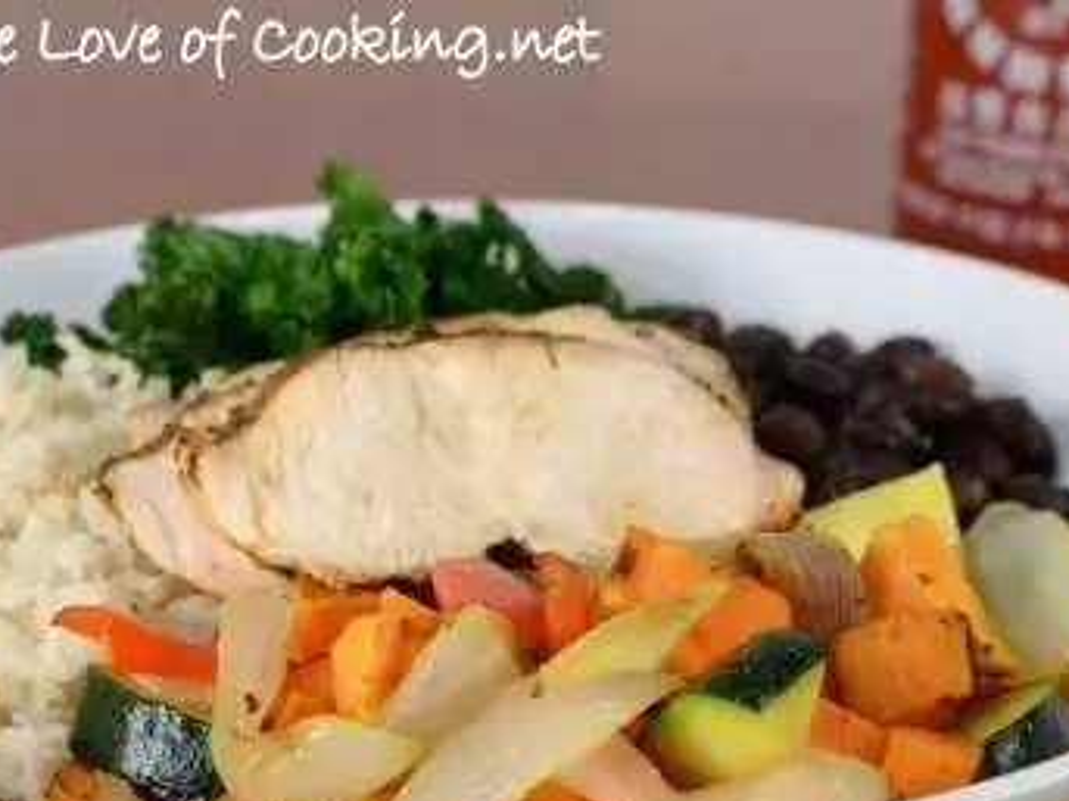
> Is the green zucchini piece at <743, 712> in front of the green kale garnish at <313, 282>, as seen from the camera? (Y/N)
Y.
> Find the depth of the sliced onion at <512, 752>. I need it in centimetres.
Approximately 57.5 cm.
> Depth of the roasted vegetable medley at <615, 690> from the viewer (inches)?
Approximately 22.9 in.
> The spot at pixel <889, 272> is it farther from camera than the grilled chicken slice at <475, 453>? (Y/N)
Y.
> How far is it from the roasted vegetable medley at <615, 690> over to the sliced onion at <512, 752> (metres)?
Approximately 0.018 m.
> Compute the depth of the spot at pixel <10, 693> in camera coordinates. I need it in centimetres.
Approximately 63.7 cm.
